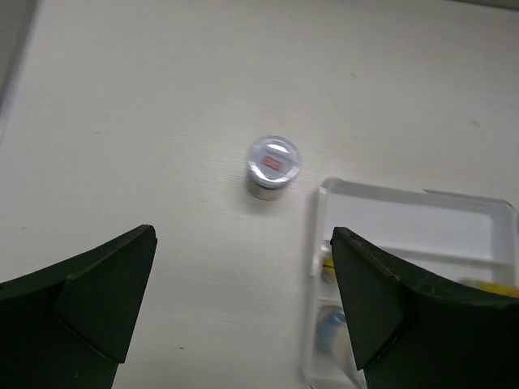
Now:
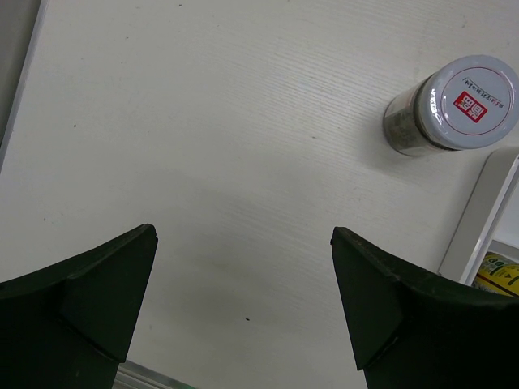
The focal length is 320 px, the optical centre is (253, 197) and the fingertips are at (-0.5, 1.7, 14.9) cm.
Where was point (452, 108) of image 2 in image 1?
[263, 166]
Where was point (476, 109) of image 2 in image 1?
[276, 164]
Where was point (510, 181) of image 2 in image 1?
[324, 202]
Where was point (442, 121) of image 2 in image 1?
[261, 174]
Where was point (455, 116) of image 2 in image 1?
[267, 170]
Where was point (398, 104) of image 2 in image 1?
[247, 170]
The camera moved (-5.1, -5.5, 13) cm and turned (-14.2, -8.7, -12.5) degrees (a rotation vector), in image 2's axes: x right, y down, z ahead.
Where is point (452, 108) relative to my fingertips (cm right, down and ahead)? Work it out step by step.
In image 1: (263, 166)
Lens distortion: small
Without the rotation = (263, 166) rotated by (14.2, 8.7, 12.5) degrees = (330, 90)
Parallax in x = 330 - 452 = -122 px
Pixels from centre = 330 - 253 = 77 px
Depth = (focal length * move right - pixels from centre * move ahead) / parallax = (320 * (-5.1) - 77 * 13) / (-122) = (-1632 - 1001) / (-122) = -2633 / (-122) = 21.6 cm
Right of the camera: about 13.6 cm
Down from the camera: about -6.1 cm
Offset = (right, down, depth) - fingertips = (13.6, -6.1, 21.6) - (-0.5, 1.7, 14.9) = (14.1, -7.8, 6.7) cm
Between the fingers? no
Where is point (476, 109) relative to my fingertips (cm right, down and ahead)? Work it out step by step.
In image 1: (276, 164)
Lens distortion: small
Without the rotation = (276, 164) rotated by (14.2, 8.7, 12.5) degrees = (345, 91)
Parallax in x = 345 - 476 = -131 px
Pixels from centre = 345 - 253 = 92 px
Depth = (focal length * move right - pixels from centre * move ahead) / parallax = (320 * (-5.1) - 92 * 13) / (-131) = (-1632 - 1196) / (-131) = -2828 / (-131) = 21.6 cm
Right of the camera: about 15.3 cm
Down from the camera: about -6.0 cm
Offset = (right, down, depth) - fingertips = (15.3, -6.0, 21.6) - (-0.5, 1.7, 14.9) = (15.8, -7.7, 6.7) cm
Between the fingers? no
